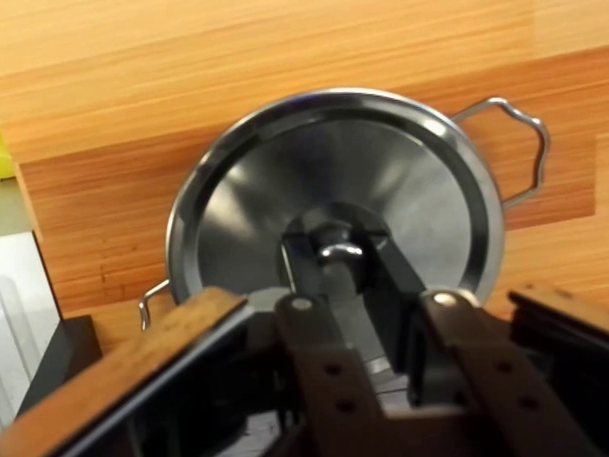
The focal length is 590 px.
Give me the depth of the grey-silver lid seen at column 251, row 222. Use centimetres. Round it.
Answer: Roughly 18 cm.
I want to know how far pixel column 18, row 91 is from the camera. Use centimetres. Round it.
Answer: 19 cm, roughly.
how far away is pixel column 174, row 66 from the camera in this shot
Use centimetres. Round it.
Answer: 19 cm, roughly.
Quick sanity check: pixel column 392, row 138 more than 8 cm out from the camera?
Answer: Yes
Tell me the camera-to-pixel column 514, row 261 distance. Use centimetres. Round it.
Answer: That's 23 cm.
